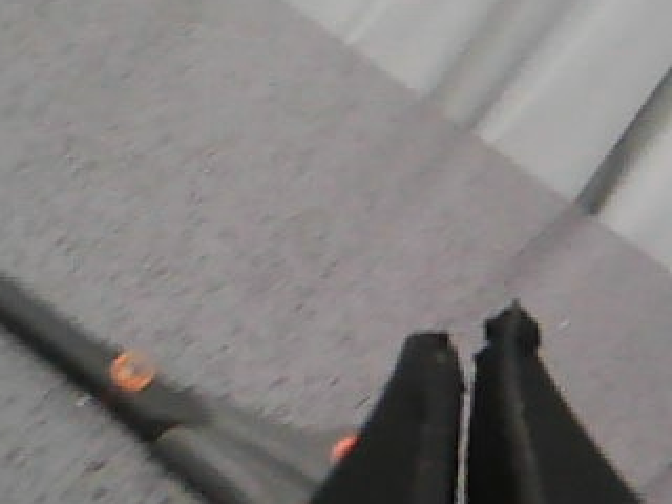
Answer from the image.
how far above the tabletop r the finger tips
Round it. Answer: 13 centimetres
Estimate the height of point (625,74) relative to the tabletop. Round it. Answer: 9 centimetres
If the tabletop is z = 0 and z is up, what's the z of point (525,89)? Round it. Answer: 4 centimetres
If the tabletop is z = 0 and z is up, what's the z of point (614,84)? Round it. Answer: 8 centimetres
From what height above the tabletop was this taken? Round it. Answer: 18 centimetres
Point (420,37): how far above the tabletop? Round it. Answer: 3 centimetres
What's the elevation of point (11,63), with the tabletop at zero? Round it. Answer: 0 centimetres
